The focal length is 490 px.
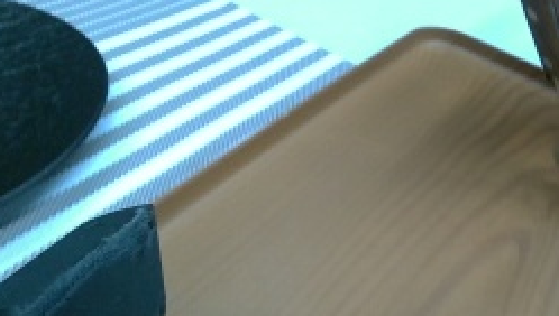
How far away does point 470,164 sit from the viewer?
27.9 cm

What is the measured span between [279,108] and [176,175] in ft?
0.276

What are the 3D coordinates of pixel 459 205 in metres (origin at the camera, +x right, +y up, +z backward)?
(0.097, -0.025, -0.253)

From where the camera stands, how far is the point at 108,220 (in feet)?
0.270

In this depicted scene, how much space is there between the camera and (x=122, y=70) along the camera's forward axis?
0.329 meters

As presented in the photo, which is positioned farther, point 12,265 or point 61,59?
point 61,59

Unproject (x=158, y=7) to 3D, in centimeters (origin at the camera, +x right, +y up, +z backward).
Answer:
(-9.0, 11.4, -39.7)

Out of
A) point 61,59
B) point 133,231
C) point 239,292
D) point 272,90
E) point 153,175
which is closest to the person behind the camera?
point 133,231

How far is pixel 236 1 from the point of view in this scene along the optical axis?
16.45 inches

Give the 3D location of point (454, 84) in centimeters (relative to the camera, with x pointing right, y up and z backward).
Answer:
(12.7, 5.4, -34.4)

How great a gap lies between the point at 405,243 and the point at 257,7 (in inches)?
10.08

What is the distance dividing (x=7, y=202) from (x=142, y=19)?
0.189 m

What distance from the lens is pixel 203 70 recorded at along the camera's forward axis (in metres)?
0.337

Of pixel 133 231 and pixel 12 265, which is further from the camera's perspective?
pixel 12 265

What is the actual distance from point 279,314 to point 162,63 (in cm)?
20.2

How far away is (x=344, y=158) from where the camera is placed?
0.276 meters

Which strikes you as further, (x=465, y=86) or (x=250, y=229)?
(x=465, y=86)

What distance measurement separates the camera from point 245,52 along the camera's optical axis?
14.17 inches

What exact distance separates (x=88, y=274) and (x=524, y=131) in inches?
12.10

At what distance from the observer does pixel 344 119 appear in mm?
302

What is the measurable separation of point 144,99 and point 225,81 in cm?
5.2

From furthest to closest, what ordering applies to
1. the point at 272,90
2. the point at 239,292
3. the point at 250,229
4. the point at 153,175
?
1. the point at 272,90
2. the point at 153,175
3. the point at 250,229
4. the point at 239,292

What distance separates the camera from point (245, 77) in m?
0.336
